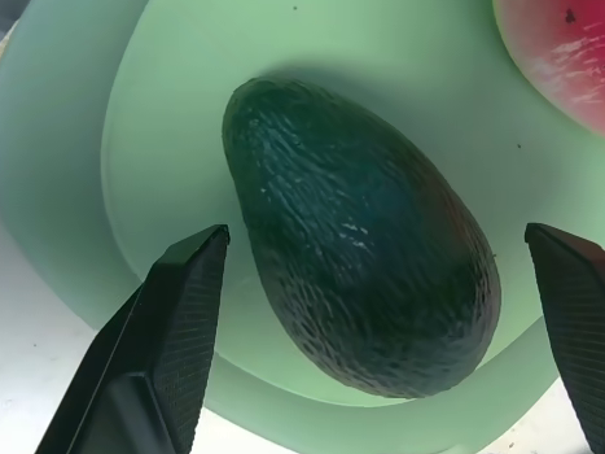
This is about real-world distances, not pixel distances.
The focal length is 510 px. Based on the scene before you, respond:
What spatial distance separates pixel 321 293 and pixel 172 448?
42 millimetres

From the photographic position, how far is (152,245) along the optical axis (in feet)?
0.473

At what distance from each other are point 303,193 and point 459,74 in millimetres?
71

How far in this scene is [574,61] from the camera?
0.450ft

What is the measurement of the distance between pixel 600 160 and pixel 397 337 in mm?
109

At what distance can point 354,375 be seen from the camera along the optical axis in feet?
0.410

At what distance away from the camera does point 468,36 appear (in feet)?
0.484

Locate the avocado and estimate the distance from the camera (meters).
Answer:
(363, 243), 0.109 meters

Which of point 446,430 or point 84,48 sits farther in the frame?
point 446,430

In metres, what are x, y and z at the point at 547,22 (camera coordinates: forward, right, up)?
(0.132, 0.067, 0.056)

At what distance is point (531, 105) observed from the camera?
158 mm

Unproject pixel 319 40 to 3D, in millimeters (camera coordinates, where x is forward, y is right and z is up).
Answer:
(139, 5, 51)

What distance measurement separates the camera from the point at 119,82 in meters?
0.131

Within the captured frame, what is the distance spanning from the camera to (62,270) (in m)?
0.141

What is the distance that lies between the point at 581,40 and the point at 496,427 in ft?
0.429

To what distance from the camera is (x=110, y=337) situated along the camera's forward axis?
0.286 ft

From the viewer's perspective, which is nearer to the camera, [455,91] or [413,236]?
[413,236]
